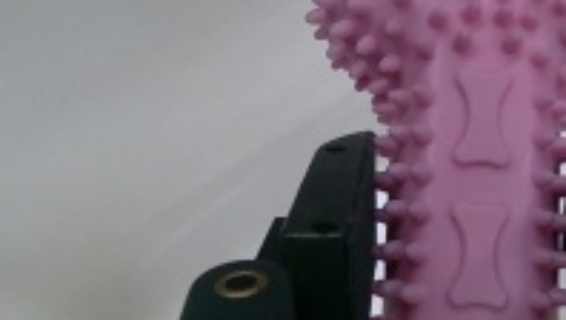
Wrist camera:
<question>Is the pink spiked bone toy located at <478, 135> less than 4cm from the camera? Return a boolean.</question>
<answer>False</answer>
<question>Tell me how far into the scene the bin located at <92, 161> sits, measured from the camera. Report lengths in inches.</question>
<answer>Roughly 9.1in.</answer>
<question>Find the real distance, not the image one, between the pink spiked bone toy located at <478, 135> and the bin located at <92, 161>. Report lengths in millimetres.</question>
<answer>It's about 173mm.</answer>
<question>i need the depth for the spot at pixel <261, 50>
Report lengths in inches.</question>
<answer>9.3in, roughly.</answer>
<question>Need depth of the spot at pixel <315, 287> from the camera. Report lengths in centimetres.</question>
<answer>Somewhere near 7.4cm.</answer>
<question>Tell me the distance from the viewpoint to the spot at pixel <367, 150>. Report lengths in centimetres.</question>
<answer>Estimated at 9.5cm.</answer>
